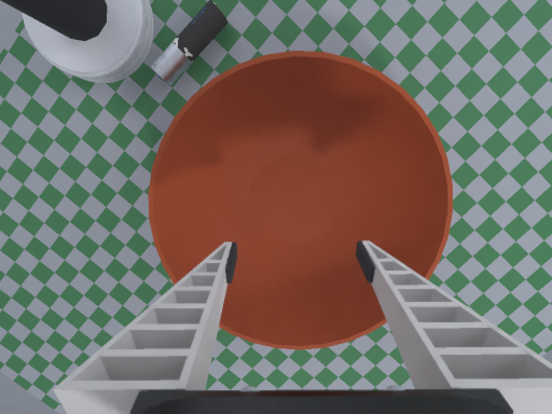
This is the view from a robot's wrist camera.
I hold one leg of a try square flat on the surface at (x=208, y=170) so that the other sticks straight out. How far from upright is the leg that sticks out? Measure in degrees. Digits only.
47
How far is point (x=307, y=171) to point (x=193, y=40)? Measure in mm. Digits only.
130
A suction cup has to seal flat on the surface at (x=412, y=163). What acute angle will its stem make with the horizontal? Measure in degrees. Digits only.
24
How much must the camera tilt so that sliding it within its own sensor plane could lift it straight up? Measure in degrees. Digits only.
80
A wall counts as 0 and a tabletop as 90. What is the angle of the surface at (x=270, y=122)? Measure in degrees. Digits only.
48
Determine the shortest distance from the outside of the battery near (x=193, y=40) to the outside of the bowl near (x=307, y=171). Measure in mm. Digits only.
55
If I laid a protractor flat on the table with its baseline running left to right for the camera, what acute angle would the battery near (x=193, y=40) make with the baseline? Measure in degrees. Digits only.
43
